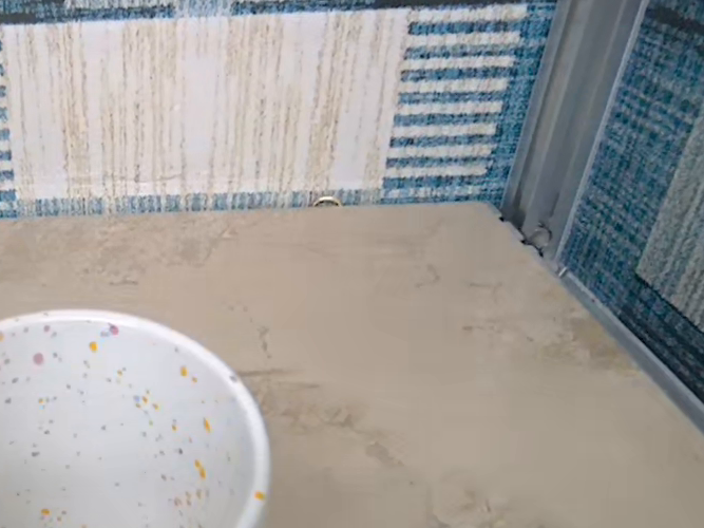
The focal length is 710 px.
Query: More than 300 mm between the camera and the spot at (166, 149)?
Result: yes
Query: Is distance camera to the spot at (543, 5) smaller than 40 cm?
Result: no
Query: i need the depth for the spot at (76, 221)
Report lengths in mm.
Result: 424 mm
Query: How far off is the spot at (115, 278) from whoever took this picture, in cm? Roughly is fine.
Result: 38 cm
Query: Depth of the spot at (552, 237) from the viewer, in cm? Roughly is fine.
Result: 55 cm
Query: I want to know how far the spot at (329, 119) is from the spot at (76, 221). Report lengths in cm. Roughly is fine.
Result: 18 cm
